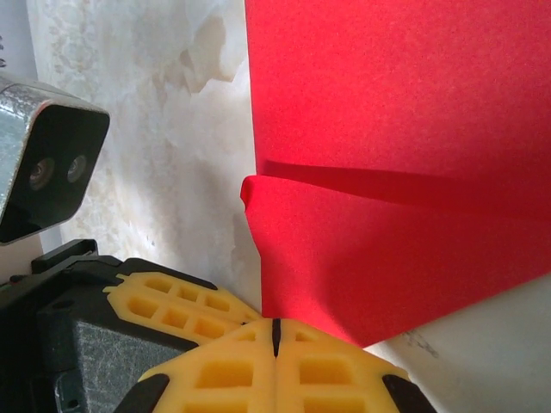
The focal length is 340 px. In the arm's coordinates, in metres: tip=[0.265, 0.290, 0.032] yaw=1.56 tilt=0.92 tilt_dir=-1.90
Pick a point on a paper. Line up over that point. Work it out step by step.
Paper: pixel (387, 249)
Going straight down, the gripper lands at: (325, 316)
Offset right in the image ≈ 0.021 m
Offset up in the image ≈ 0.026 m
Image right, in the arm's axes = (cos(yaw), sin(yaw)) = (cos(1.56), sin(1.56)) = (0.011, 1.000)
Image up, in the arm's axes = (-sin(yaw), cos(yaw)) = (-1.000, 0.011)
Move = offset right × image right + offset up × image up = 0.021 × (0.011, 1.000) + 0.026 × (-1.000, 0.011) = (-0.026, 0.021) m
New position = tip + move = (0.265, 0.290) + (-0.026, 0.021) = (0.239, 0.311) m
Length of the move = √((-0.026)² + 0.021²) = 0.033 m
Lined up to begin with (within 0.02 m)? 0.033 ≥ 0.02, so no
